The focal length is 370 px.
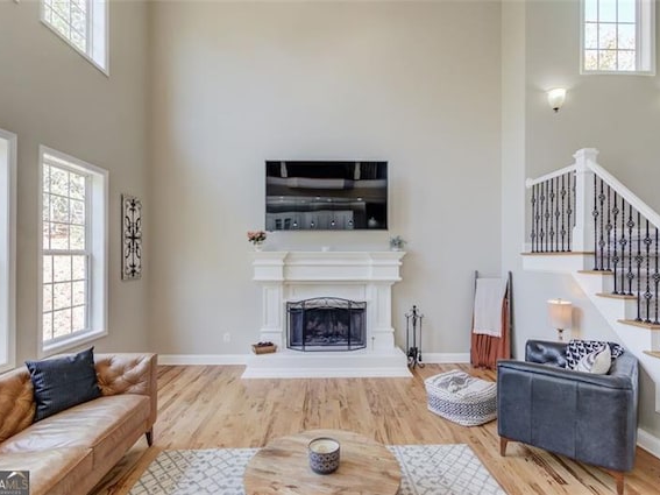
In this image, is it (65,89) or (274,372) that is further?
(274,372)

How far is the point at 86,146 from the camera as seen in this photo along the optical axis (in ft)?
12.4

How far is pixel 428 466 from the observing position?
2600 mm

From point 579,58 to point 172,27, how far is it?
5.30 m

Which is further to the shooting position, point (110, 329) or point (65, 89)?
point (110, 329)

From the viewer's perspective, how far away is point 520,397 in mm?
2615

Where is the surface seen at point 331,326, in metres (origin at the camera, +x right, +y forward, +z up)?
(0.02, 5.00, -1.08)

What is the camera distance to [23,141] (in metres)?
2.95

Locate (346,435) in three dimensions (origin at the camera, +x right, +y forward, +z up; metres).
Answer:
(0.10, 2.27, -1.16)

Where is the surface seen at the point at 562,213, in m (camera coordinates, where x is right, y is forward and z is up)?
(2.55, 4.03, 0.37)

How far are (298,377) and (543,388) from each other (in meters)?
2.74

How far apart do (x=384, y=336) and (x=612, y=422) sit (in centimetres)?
278

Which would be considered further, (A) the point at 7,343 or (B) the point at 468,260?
(B) the point at 468,260

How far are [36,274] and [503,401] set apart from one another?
3885 millimetres

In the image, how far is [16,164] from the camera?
2.88 meters

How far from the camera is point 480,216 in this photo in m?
5.09

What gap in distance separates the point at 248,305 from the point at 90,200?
7.32 ft

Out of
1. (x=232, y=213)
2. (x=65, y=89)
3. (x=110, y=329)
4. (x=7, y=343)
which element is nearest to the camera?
(x=7, y=343)

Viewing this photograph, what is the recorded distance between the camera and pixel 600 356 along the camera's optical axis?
2.65 meters

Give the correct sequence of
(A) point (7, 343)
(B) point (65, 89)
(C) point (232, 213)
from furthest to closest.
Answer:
(C) point (232, 213)
(B) point (65, 89)
(A) point (7, 343)

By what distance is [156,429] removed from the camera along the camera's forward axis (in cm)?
317

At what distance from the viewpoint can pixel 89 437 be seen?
2104mm

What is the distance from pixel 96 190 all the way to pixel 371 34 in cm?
403
